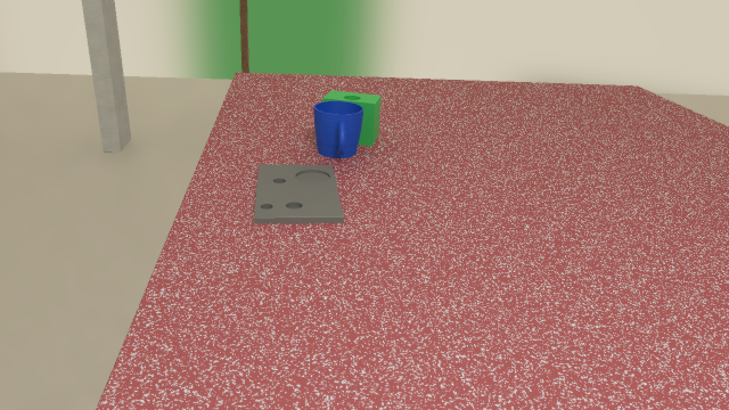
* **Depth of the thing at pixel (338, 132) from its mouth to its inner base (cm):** 7 cm
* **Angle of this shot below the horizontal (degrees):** 25 degrees
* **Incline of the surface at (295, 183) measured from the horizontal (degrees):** 5 degrees
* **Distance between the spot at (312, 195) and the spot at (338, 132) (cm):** 16 cm
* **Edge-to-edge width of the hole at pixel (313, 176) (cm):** 5 cm
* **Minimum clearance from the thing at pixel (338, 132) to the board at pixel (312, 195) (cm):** 2 cm
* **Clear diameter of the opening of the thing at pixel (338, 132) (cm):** 7 cm
